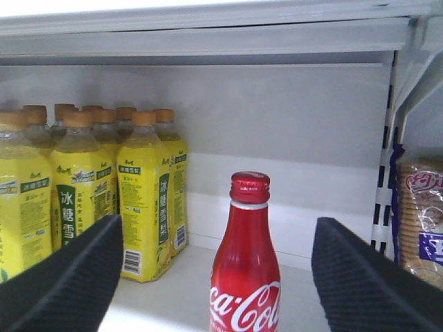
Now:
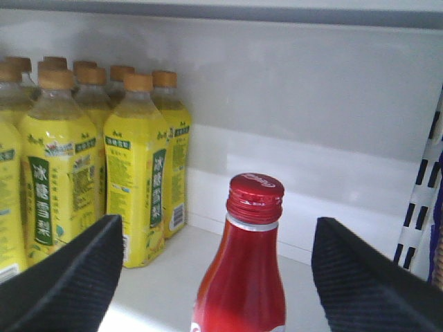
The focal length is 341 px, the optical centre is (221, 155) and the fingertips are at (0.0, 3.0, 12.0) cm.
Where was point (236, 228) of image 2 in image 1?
[238, 209]
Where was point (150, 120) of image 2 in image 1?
[156, 149]
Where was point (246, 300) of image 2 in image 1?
[248, 262]
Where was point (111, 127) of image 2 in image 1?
[124, 157]
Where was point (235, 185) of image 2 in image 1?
[236, 178]
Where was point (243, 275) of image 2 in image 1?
[245, 243]
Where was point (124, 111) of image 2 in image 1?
[134, 142]
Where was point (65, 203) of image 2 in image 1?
[88, 223]
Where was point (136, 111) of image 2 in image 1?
[144, 141]
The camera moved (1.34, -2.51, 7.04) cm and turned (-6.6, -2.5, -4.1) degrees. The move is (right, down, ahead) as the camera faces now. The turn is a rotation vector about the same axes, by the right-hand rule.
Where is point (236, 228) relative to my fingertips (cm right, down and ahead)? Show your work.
Match in image 1: (238, 209)
Lens distortion: small
Corrected for the turn = (238, 209) rotated by (6.6, 2.5, 4.1) degrees = (250, 171)
Parallax in y = 171 - 228 = -57 px
Pixels from centre = 171 - 155 = 16 px
Depth = (focal length * move down - pixels from centre * move ahead) / parallax = (341 * (-2.51) - 16 * 7.04) / (-57) = (-855.91 - 112.64) / (-57) = -968.55 / (-57) = 17.0 cm
Right of the camera = (x - centre x) * depth / focal length = (236 - 221) * 17.0 / 341 = 0.7 cm
Down from the camera = (y - centre y) * depth / focal length = (228 - 155) * 17.0 / 341 = 3.6 cm
Offset = (right, down, depth) - fingertips = (0.7, 3.6, 17.0) - (0.0, 3.0, 12.0) = (0.7, 0.6, 5.0) cm
Between the fingers? no
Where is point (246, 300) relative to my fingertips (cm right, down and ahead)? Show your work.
Match in image 1: (248, 262)
Lens distortion: small
Corrected for the turn = (248, 262) rotated by (6.6, 2.5, 4.1) degrees = (256, 223)
Parallax in y = 223 - 300 = -77 px
Pixels from centre = 223 - 155 = 68 px
Depth = (focal length * move down - pixels from centre * move ahead) / parallax = (341 * (-2.51) - 68 * 7.04) / (-77) = (-855.91 - 478.72) / (-77) = -1334.63 / (-77) = 17.3 cm
Right of the camera = (x - centre x) * depth / focal length = (246 - 221) * 17.3 / 341 = 1.3 cm
Down from the camera = (y - centre y) * depth / focal length = (300 - 155) * 17.3 / 341 = 7.4 cm
Offset = (right, down, depth) - fingertips = (1.3, 7.4, 17.3) - (0.0, 3.0, 12.0) = (1.3, 4.4, 5.3) cm
Between the fingers? no
